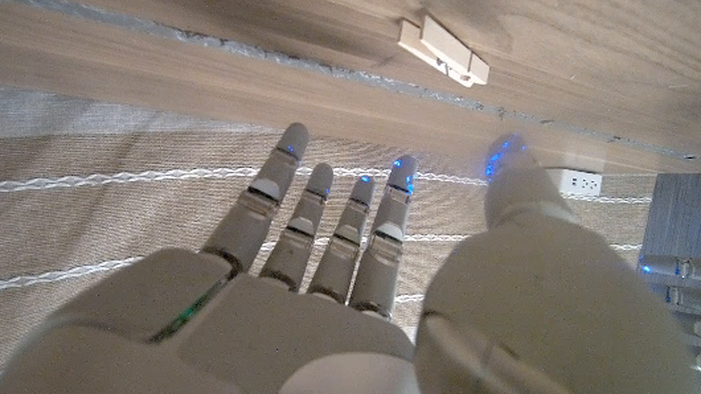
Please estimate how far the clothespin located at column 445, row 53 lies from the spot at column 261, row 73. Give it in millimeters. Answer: 141 millimeters
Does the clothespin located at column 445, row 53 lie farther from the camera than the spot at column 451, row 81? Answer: no
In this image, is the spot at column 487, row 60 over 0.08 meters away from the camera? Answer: yes
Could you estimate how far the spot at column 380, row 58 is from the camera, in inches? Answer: 7.5 inches
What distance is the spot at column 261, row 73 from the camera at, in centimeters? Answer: 23.1 centimeters
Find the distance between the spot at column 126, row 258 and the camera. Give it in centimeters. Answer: 39.7 centimeters
